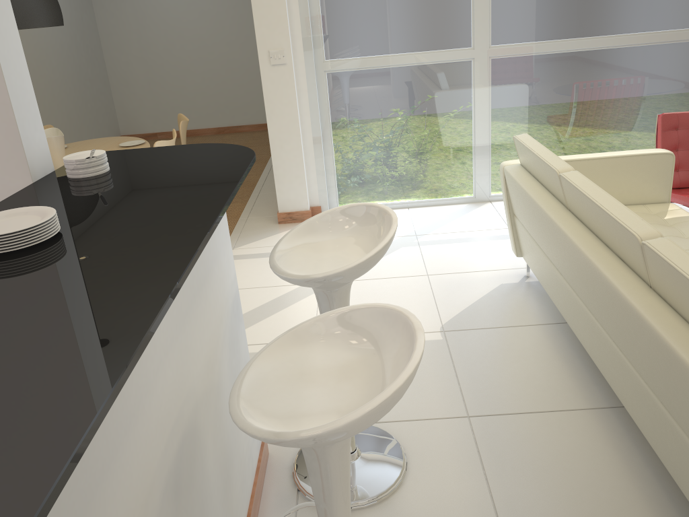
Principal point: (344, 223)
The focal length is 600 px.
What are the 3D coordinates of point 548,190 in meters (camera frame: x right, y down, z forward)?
(1.00, -0.16, 2.92)

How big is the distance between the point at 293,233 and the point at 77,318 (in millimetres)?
1147

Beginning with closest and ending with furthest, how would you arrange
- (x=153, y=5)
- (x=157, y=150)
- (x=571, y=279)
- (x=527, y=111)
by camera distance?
(x=157, y=150)
(x=571, y=279)
(x=527, y=111)
(x=153, y=5)

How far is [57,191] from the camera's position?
6.12ft

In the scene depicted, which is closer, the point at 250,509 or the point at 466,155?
the point at 250,509

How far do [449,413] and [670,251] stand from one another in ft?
3.95

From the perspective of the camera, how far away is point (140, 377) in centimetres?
120

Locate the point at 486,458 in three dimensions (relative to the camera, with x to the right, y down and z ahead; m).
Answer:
(0.55, 0.91, 2.29)

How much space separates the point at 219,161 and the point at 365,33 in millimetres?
2907

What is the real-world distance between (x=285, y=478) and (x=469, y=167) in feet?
10.9

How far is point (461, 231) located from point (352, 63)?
157cm

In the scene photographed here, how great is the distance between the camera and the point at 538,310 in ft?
10.8

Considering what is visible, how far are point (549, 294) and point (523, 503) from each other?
1260 mm

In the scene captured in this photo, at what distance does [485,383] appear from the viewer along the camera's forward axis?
2.73m

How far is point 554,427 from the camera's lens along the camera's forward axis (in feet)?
7.96

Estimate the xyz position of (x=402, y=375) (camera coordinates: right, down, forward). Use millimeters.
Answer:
(112, 296, 1161)

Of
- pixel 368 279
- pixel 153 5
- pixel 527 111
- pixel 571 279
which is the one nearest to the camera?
pixel 571 279

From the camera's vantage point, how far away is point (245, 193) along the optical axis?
593 centimetres

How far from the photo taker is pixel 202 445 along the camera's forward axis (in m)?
1.58

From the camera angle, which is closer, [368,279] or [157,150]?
[157,150]

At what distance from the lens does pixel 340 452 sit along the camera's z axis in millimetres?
1337

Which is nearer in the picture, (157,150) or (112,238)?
(112,238)

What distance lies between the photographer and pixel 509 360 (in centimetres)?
289
